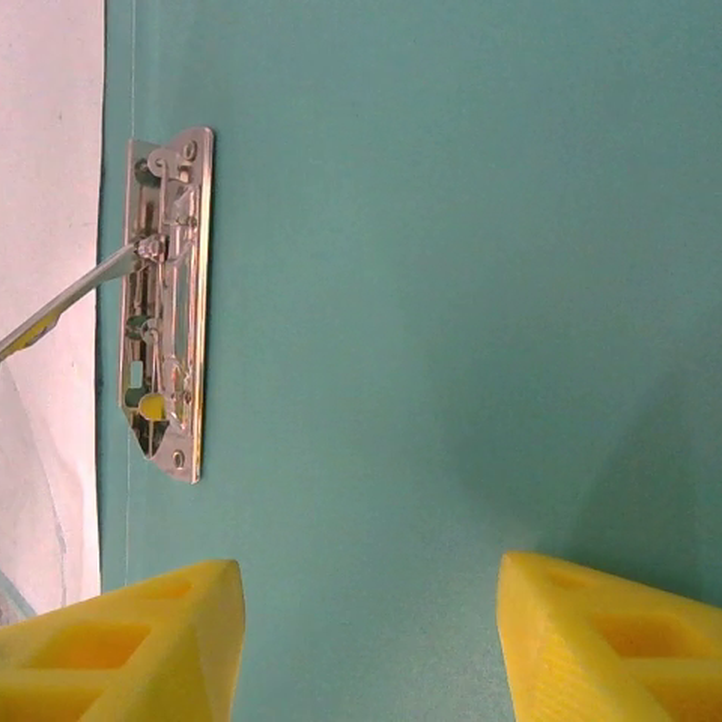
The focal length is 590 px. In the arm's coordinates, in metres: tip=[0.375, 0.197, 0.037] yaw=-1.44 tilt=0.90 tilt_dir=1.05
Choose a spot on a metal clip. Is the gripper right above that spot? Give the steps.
Metal clip: at (160, 263)
Spot straight below the gripper: (441, 559)
Offset right in the image ≈ -0.093 m
Offset up in the image ≈ 0.069 m
Image right, in the arm's axes = (cos(yaw), sin(yaw)) = (cos(-1.44), sin(-1.44)) = (0.130, -0.991)
Image up, in the arm's axes = (-sin(yaw), cos(yaw)) = (0.991, 0.130)
Move = offset right * image right + offset up * image up = -0.093 * (0.130, -0.991) + 0.069 * (0.991, 0.130) = (0.056, 0.101) m
Target = tip + move = (0.375, 0.197) + (0.056, 0.101) = (0.431, 0.298) m
Distance to move = sqrt(0.056^2 + 0.101^2) = 0.115 m
Lined up (within 0.02 m)? 0.115 >= 0.02, so no
